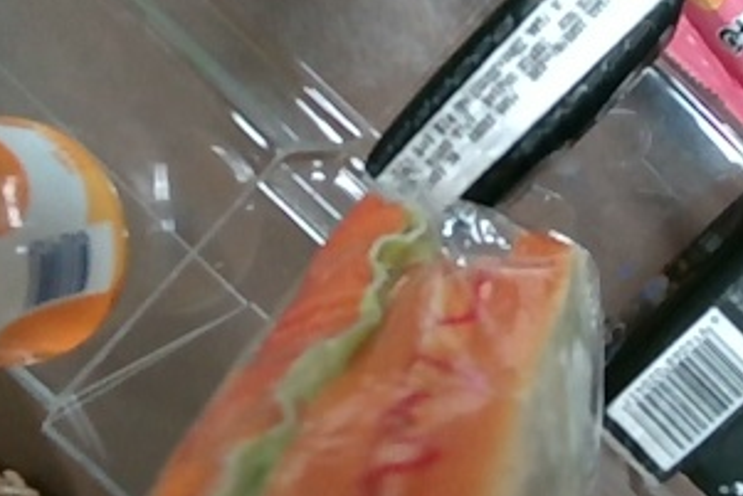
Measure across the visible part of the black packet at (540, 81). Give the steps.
Physical size ~ 3.2 cm
Edge pixels: (482, 23), (587, 128)
Apparent size = sqrt((587 - 482)**2 + (128 - 23)**2) = 148 px
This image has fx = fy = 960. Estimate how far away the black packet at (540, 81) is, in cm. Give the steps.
Distance from the camera = focal length * physical size / apparent size = 960 * 3.2 / 148 = 20.8 cm
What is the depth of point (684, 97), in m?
0.309
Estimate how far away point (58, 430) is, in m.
0.350
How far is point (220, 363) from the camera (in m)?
0.349
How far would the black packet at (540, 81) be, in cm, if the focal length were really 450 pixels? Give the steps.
Distance from the camera = focal length * physical size / apparent size = 450 * 3.2 / 148 = 9.7 cm
